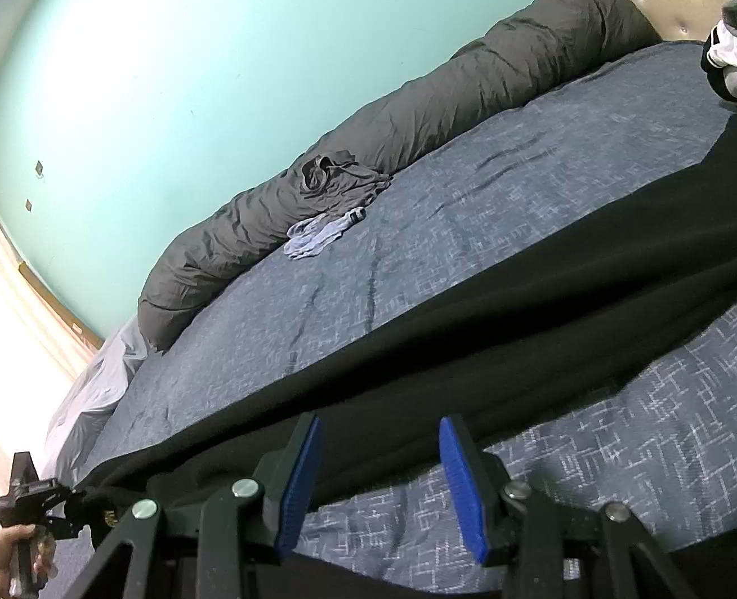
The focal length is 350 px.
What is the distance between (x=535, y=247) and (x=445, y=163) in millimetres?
437

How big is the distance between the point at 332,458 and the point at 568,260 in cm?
19.6

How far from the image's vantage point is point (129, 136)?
3.427 ft

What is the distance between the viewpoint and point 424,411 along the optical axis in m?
0.184

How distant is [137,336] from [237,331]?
95.7 centimetres

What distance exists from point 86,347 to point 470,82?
2179 mm

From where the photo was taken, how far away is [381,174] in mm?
755

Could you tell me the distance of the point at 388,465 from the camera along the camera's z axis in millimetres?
182

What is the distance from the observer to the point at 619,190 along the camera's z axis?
0.237m

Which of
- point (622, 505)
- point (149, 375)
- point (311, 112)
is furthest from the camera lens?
point (311, 112)

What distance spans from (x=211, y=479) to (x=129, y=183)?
4.708ft

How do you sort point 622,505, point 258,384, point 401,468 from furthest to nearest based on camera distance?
point 258,384
point 401,468
point 622,505

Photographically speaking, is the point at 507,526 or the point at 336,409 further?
the point at 336,409

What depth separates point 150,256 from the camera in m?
1.327

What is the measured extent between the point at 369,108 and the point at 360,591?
3.173 ft

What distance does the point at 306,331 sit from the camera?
0.403m

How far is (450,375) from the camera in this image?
0.640 feet

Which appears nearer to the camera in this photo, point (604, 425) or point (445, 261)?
point (604, 425)

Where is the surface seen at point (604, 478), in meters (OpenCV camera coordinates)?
(0.103, 0.076, 0.109)

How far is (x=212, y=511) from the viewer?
0.063 m

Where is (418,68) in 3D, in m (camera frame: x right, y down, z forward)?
(0.147, -0.738, 0.912)

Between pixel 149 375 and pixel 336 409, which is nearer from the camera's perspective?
pixel 336 409

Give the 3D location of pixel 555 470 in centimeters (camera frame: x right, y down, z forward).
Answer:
(8.7, 7.8, 12.8)
